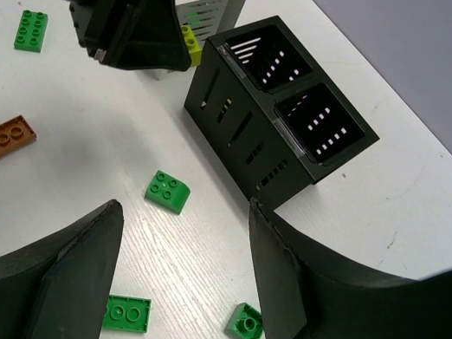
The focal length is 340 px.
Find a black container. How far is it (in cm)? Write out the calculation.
Pixel: (279, 122)
Endpoints: (219, 34), (320, 179)
Apparent size = √((320 − 219)² + (179 − 34)²) = 177 px
True size ≈ 18.7 cm
Distance from the camera = focal length × true size / apparent size = 340 × 18.7 / 177 = 35.9 cm
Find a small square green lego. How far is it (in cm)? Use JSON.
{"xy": [244, 326], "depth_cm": 35.3}
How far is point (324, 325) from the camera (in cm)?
6.3
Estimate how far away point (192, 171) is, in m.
0.438
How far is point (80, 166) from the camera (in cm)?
40.4
